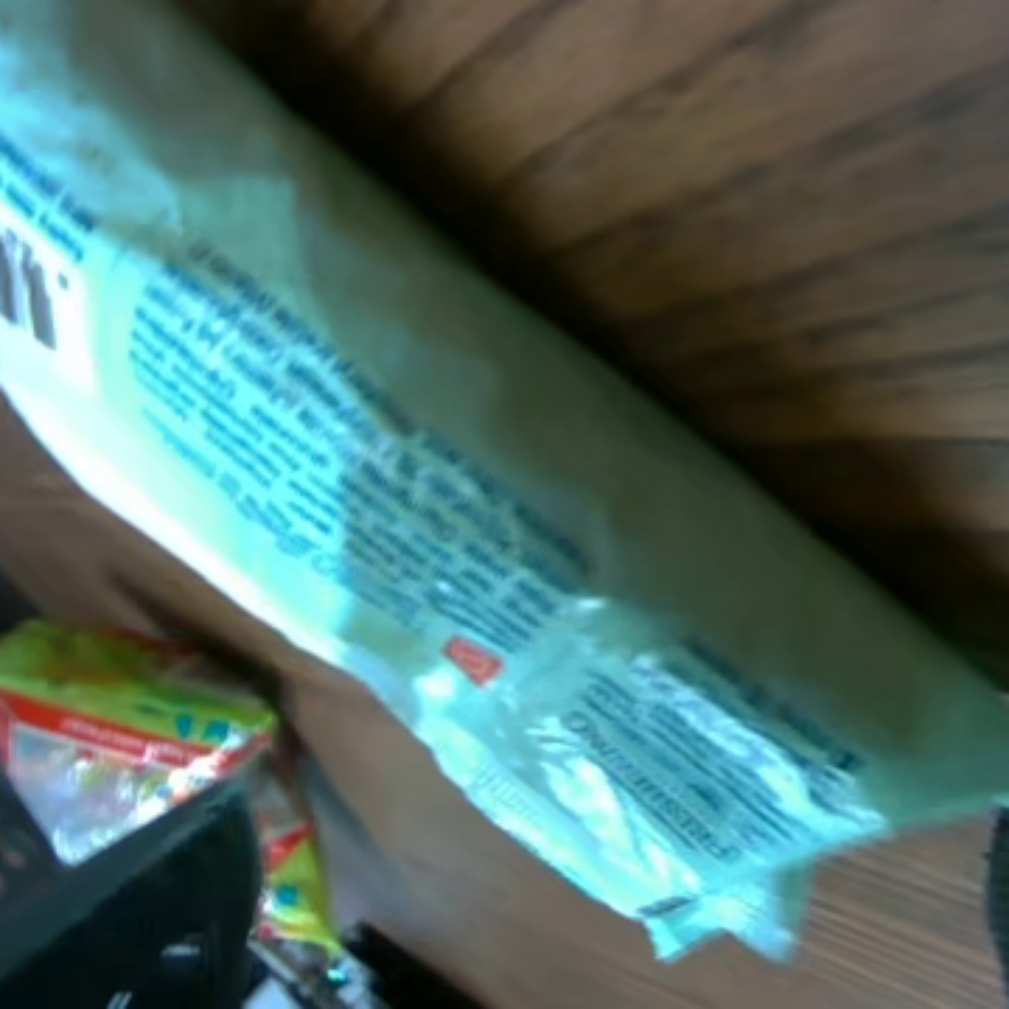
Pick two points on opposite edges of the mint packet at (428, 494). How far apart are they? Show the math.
Real span ~ 3.7 cm
Endpoints: (301, 648), (560, 335)
Apparent span = sqrt((560 - 301)**2 + (648 - 335)**2) = 406 px
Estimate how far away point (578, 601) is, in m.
0.072
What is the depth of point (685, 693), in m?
0.072
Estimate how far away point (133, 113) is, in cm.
7.2
